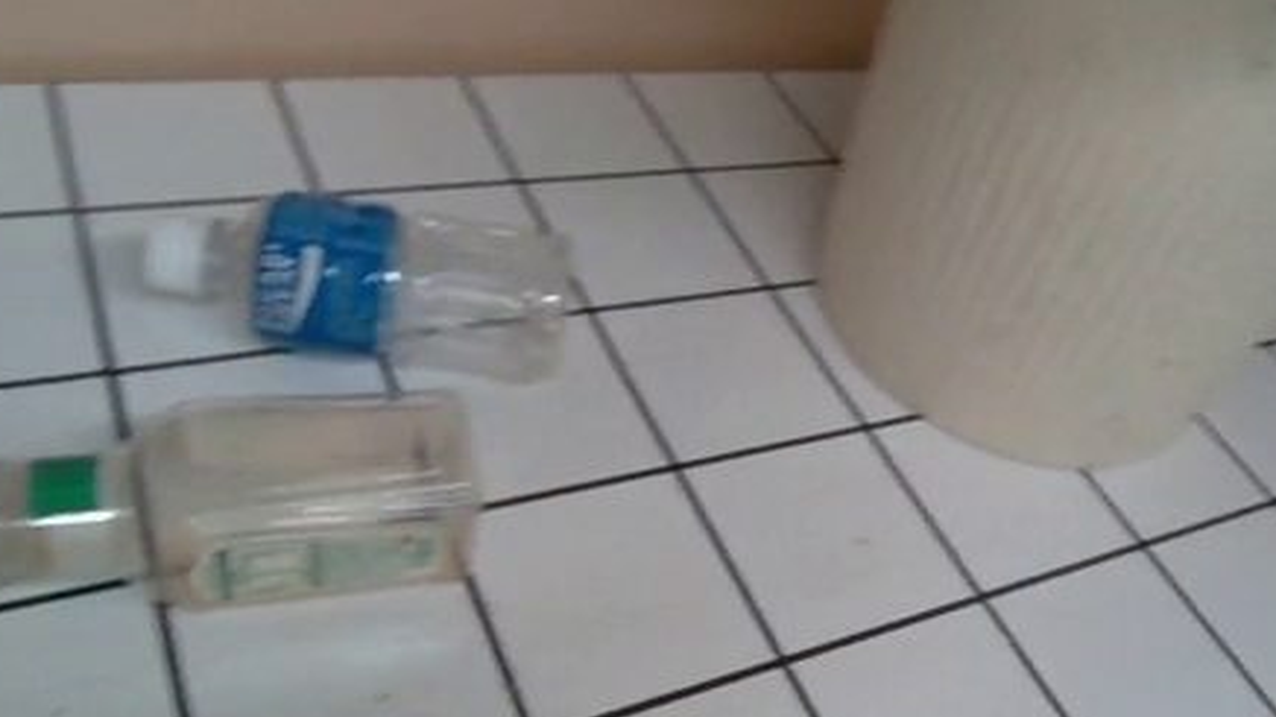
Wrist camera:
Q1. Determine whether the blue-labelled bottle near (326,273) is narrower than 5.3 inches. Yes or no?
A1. yes

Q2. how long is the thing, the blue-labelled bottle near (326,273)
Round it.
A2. 6 inches

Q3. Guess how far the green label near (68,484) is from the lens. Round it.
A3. 14 inches

